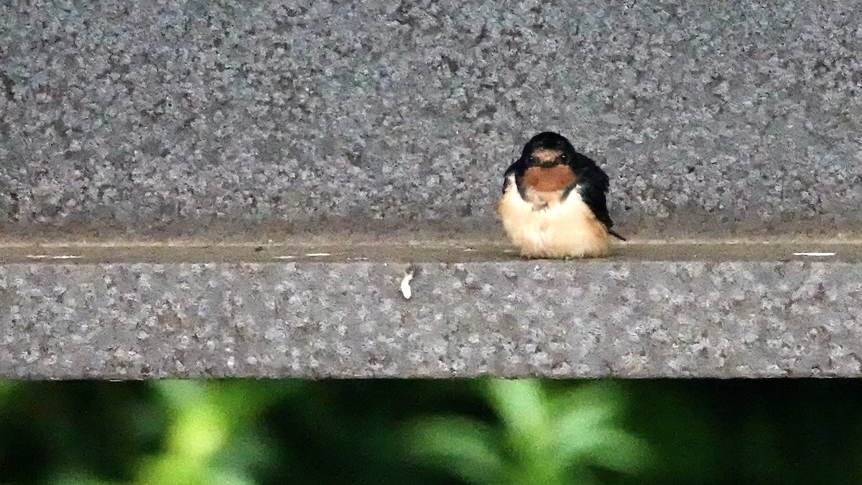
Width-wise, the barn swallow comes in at 2.4 inches.
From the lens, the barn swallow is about 29.4 inches away.
